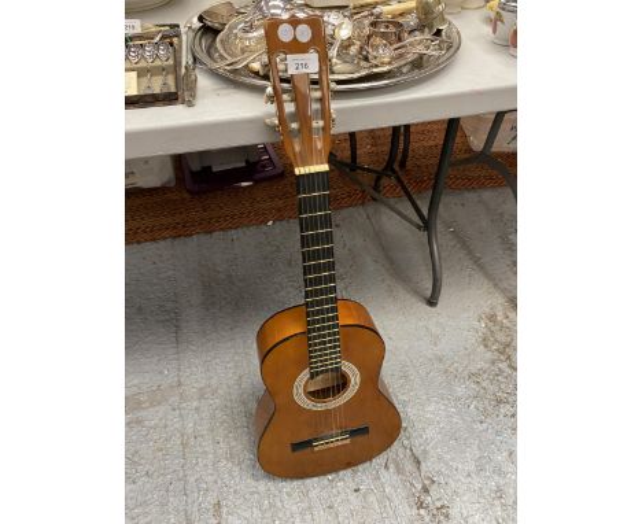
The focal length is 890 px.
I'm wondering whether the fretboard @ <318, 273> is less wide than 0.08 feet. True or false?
false
